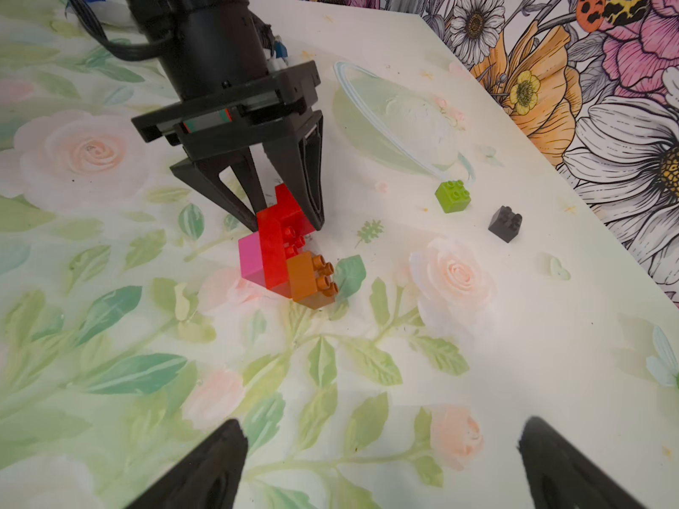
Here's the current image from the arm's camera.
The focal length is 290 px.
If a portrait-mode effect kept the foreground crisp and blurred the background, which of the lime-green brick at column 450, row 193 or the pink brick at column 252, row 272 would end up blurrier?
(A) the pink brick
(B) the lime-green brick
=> B
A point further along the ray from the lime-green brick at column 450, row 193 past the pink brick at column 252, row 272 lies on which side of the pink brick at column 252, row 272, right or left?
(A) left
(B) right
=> A
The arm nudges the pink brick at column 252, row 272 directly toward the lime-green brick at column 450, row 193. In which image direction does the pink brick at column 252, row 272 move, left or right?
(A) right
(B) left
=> A
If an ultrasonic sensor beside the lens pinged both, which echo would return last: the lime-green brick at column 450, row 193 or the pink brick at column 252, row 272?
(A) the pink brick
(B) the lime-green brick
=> B
